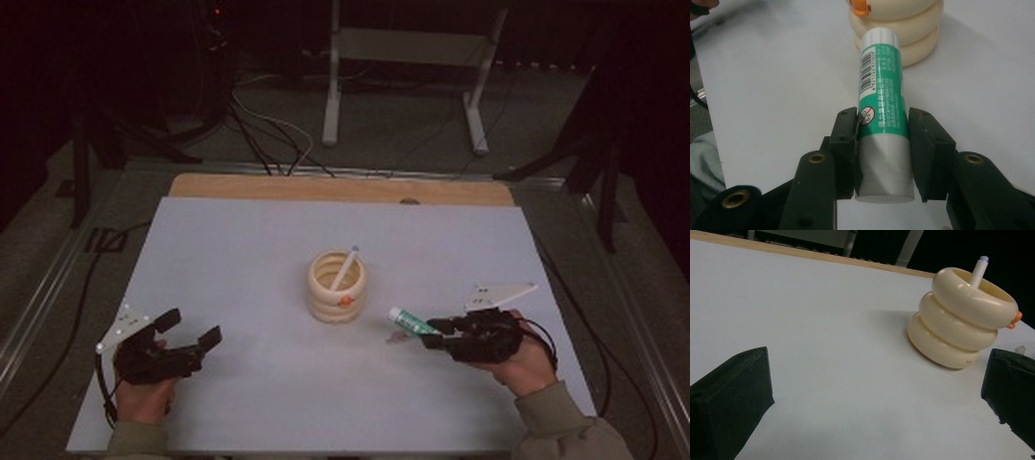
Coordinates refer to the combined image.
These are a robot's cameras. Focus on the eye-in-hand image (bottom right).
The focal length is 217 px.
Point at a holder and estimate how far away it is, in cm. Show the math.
Position in the image: (960, 320)
Edges: (922, 299), (994, 339)
Size in pixels = sqrt((994 - 922)^2 + (339 - 299)^2) = 82 px
Physical size: about 9.5 cm
Depth = focal length * physical size / size in pixels = 217 * 9.5 / 82 = 25.1 cm
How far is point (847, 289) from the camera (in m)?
0.355
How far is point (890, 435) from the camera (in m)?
0.174
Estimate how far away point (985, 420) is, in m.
0.228
